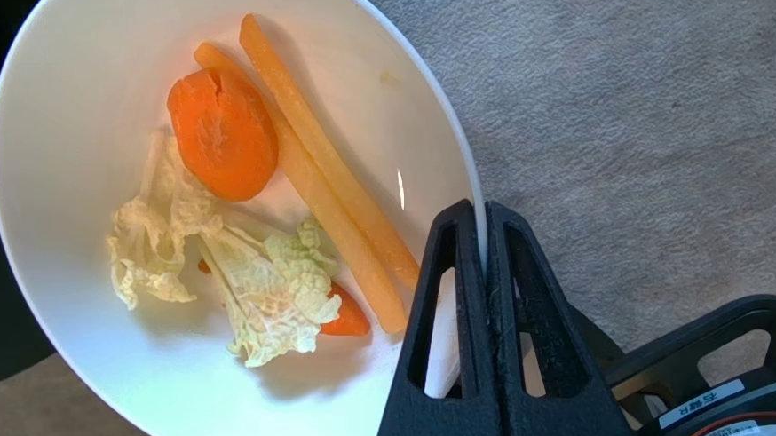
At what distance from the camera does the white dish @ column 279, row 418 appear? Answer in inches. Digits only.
6.4
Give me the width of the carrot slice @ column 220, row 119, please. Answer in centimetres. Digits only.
2.6
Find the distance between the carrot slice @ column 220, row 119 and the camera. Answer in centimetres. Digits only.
14.8
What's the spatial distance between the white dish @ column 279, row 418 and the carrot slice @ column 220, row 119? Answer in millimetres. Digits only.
84
